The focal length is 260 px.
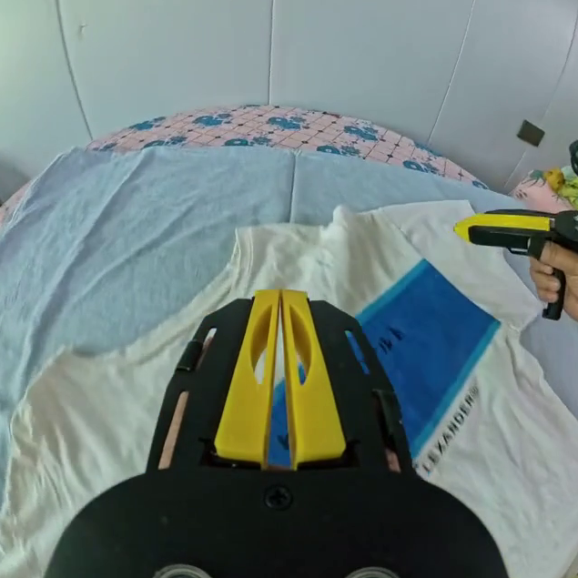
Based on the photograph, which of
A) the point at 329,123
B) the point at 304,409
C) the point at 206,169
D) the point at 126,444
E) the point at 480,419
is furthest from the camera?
the point at 329,123

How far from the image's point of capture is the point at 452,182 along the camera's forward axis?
0.57m

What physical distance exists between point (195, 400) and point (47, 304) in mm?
383

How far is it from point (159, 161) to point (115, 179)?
10.7cm

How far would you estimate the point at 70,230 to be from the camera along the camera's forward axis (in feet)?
1.18

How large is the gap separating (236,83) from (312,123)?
305 millimetres

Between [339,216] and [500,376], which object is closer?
[500,376]

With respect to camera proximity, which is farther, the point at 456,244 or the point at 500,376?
the point at 456,244

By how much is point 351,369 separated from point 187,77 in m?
0.98

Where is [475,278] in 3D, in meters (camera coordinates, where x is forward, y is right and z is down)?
(0.345, 0.295, -0.018)

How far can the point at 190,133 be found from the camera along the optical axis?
619 mm

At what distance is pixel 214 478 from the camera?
47mm

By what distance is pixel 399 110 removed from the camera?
2.674ft

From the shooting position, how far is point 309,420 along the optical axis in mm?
66

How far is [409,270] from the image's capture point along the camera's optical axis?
0.35 m

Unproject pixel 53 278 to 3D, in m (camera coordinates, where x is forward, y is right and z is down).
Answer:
(0.299, -0.369, -0.020)

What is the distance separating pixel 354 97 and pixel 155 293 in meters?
0.94

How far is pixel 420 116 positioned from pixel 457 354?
100.9cm

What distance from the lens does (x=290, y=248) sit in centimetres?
35.1

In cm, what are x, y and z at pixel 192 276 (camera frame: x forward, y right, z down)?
(32.7, -12.8, -1.7)

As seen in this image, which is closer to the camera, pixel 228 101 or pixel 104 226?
pixel 104 226

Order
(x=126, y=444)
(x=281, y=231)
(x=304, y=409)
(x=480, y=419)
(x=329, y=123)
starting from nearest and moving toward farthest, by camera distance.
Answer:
1. (x=304, y=409)
2. (x=126, y=444)
3. (x=480, y=419)
4. (x=281, y=231)
5. (x=329, y=123)

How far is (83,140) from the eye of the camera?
697 mm
